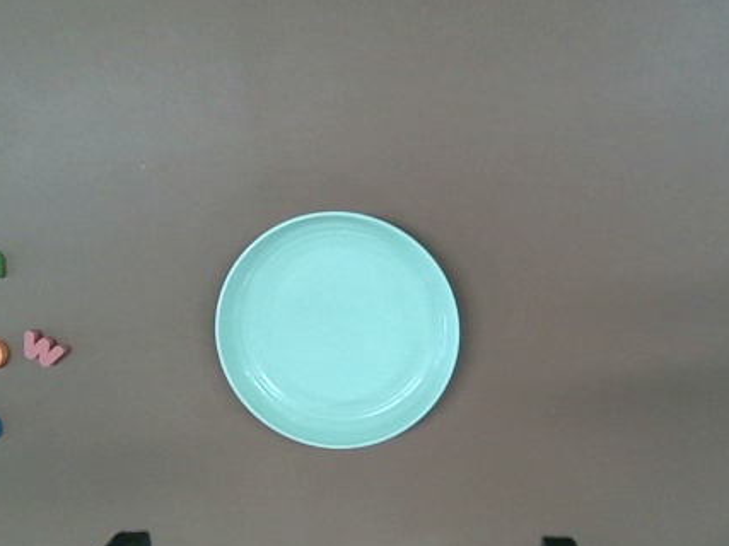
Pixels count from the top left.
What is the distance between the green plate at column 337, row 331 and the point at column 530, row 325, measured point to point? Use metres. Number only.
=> 0.16
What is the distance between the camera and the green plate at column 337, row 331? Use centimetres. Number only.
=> 56
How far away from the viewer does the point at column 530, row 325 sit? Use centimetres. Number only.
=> 55
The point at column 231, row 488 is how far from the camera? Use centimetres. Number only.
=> 59
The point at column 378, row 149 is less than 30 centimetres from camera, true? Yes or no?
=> no
